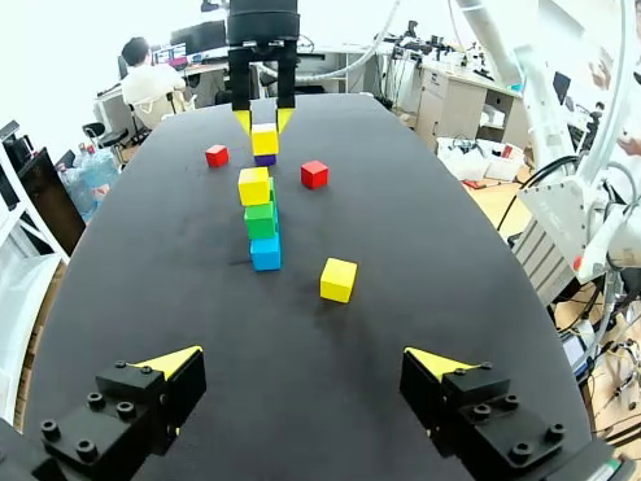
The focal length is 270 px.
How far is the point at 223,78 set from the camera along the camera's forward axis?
2.38 m

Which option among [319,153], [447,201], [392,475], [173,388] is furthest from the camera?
[319,153]

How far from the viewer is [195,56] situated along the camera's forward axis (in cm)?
201.1

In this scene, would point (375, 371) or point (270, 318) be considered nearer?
point (375, 371)

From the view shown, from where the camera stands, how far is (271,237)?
11.75 inches

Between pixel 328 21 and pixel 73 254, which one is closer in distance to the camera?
pixel 73 254

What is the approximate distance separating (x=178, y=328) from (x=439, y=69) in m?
2.25

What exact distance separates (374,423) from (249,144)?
53.7 centimetres

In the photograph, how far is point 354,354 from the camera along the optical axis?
243 millimetres

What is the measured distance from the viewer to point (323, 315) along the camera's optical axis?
10.72 inches

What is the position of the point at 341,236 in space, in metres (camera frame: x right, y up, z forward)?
(0.028, 0.005, 0.352)

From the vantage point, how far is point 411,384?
0.09 metres

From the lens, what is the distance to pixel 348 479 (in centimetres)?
15.9

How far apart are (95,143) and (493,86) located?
330.2 centimetres

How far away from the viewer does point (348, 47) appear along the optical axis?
2.22m

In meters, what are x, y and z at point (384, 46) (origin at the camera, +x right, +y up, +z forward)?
(0.645, 1.864, 2.084)

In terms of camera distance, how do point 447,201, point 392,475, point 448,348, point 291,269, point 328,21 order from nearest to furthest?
point 392,475 < point 448,348 < point 291,269 < point 447,201 < point 328,21

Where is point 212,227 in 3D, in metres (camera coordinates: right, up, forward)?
(-0.151, 0.019, 0.361)

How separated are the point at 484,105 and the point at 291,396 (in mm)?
2629

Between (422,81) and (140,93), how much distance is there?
2.22m

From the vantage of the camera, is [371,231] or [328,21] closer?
[371,231]

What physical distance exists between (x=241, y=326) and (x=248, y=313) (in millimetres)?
16

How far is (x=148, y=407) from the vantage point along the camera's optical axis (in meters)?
0.06
